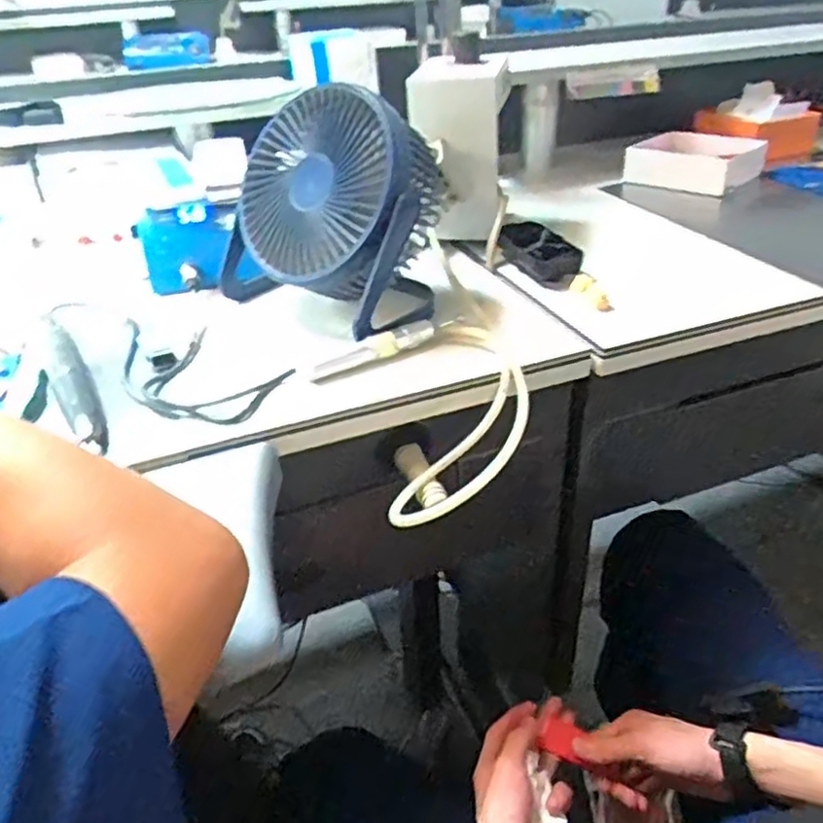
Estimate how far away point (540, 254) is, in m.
0.69
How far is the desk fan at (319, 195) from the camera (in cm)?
61.3
